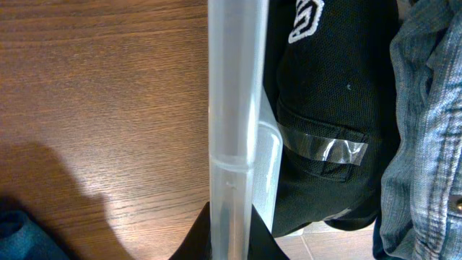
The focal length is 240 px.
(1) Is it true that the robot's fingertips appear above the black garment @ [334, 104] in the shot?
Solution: no
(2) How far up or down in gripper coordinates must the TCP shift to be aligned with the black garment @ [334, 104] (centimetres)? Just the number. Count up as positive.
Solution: 2.8
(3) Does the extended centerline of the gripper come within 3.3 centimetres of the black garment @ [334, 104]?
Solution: no
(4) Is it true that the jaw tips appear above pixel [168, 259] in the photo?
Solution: yes
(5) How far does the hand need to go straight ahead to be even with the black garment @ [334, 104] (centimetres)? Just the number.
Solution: 5.2
